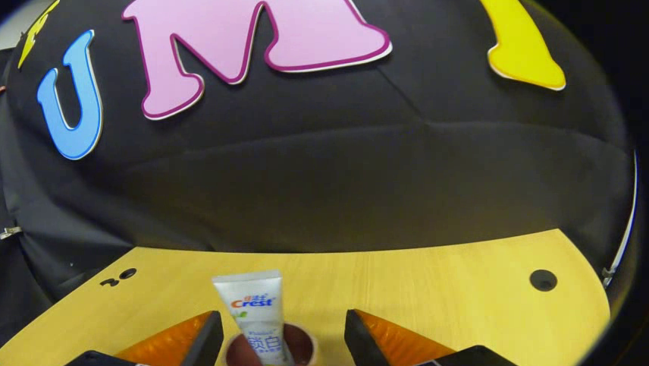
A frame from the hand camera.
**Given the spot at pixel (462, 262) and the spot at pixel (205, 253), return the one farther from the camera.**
the spot at pixel (205, 253)

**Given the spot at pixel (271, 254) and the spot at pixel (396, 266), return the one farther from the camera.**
the spot at pixel (271, 254)

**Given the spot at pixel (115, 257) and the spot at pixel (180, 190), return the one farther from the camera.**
the spot at pixel (115, 257)

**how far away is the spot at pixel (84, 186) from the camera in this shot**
roughly 39.8 cm

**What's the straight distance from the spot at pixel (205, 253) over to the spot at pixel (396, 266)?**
roughly 40.5 cm

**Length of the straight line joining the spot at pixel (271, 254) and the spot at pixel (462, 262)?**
roughly 34.0 cm

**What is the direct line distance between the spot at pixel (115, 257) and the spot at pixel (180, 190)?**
roughly 50.1 cm

